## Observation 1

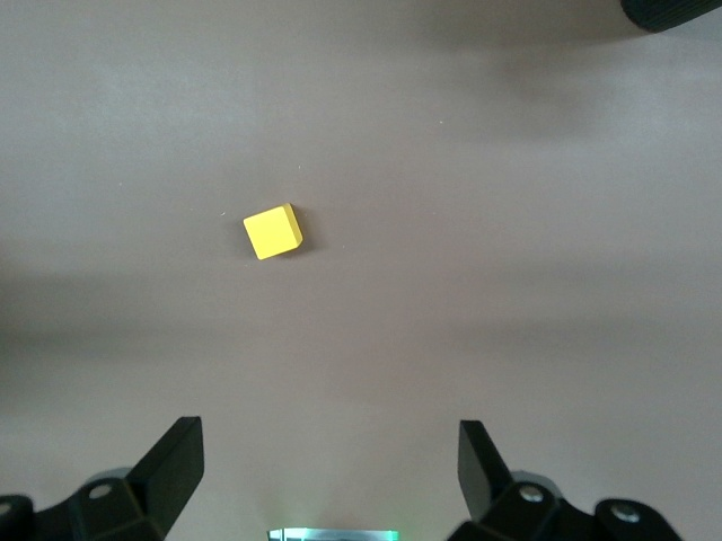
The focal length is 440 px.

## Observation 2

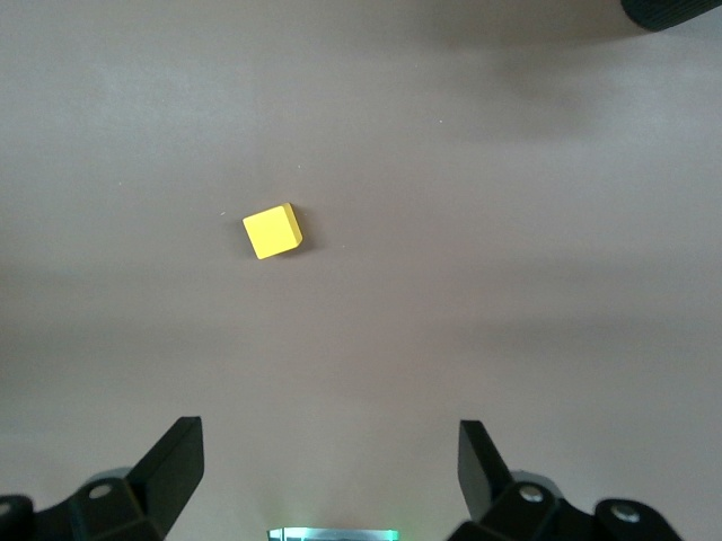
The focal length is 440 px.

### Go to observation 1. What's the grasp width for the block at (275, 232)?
roughly 5.9 cm

